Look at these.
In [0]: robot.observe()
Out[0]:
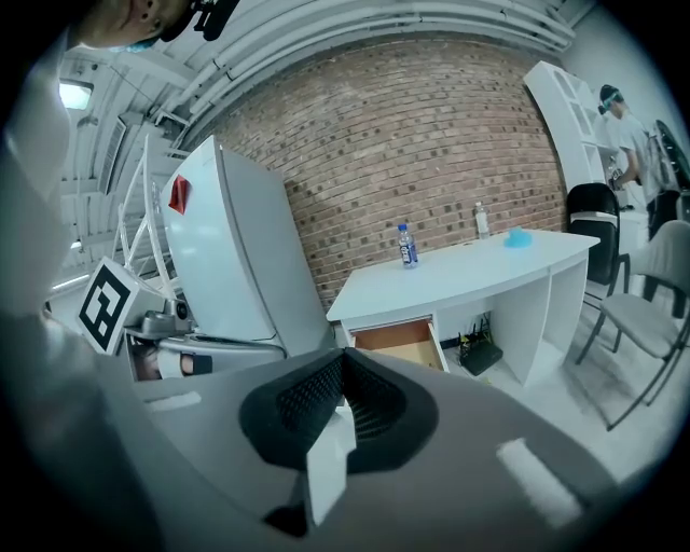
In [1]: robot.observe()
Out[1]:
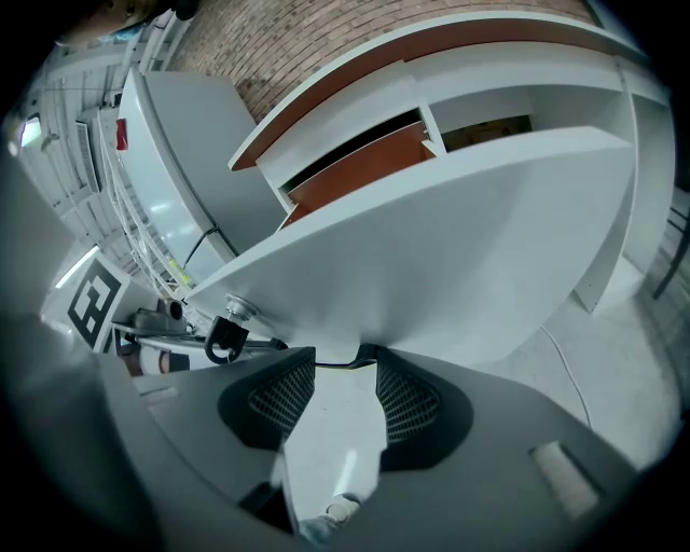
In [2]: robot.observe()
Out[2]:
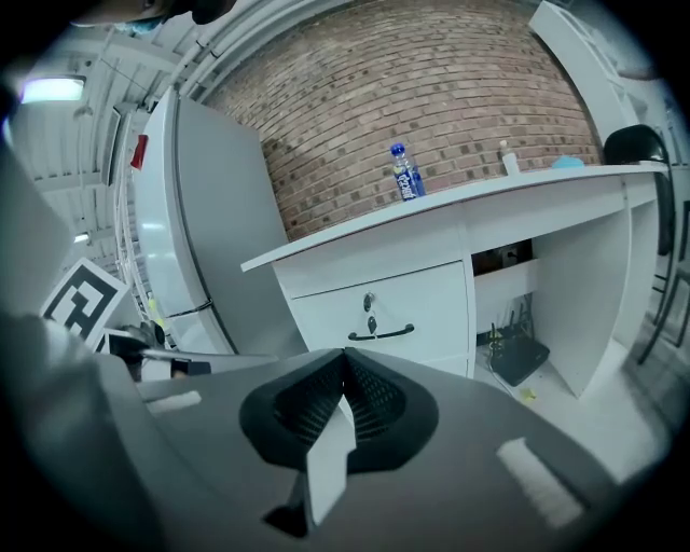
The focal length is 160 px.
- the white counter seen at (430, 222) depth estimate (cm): 20.7
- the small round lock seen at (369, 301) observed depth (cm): 24.5
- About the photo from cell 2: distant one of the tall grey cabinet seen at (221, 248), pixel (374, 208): pixel (374, 208)
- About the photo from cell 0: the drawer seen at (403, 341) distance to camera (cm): 58.3
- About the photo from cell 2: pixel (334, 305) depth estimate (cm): 28.3
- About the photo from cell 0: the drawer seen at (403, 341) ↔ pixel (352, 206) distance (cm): 80.1
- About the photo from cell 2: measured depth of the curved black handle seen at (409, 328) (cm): 24.6
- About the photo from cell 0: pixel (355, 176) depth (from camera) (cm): 92.7
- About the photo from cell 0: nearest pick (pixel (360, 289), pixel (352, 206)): pixel (360, 289)
